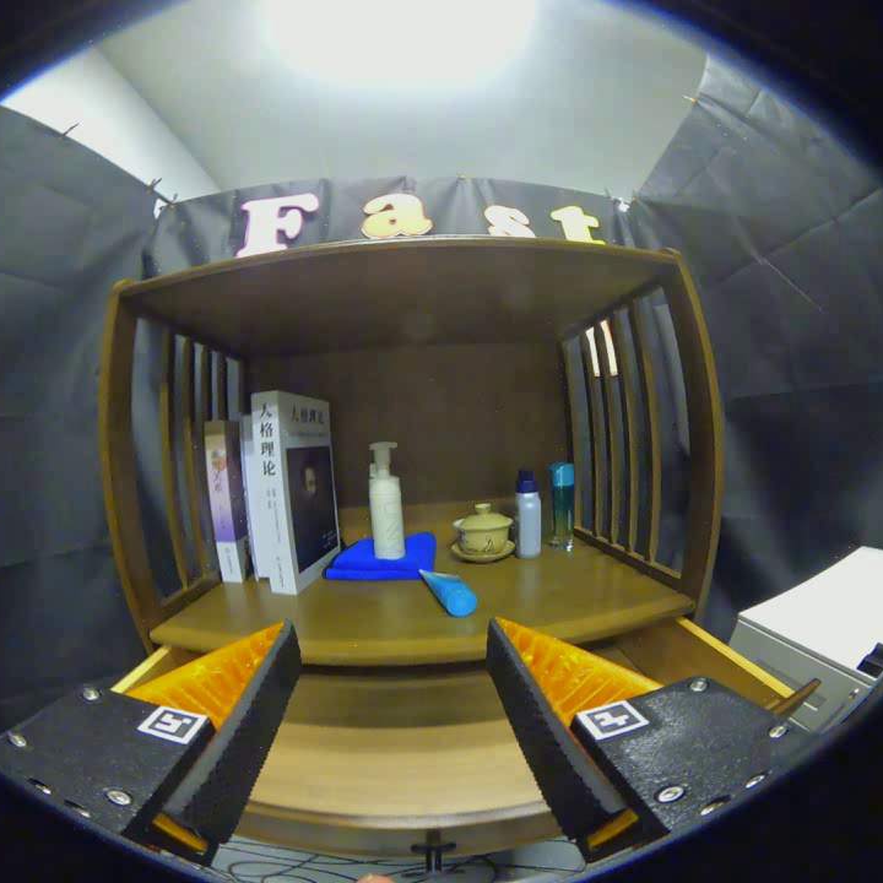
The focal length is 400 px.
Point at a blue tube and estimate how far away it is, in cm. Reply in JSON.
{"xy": [456, 599], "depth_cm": 36.6}
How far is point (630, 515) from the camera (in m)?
0.425
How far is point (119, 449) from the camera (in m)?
0.297
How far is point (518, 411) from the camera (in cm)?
63.1
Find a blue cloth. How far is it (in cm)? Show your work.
Pixel: (358, 565)
Edge pixels: (329, 566), (435, 554)
Apparent span = √((435 − 329)² + (566 − 554)²) = 107 px
Real span ≈ 14.2 cm
Distance from the camera = focal length × real span / apparent span = 400 × 14.2 / 107 = 53.1 cm
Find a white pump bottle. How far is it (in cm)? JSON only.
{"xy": [380, 482], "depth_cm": 53.2}
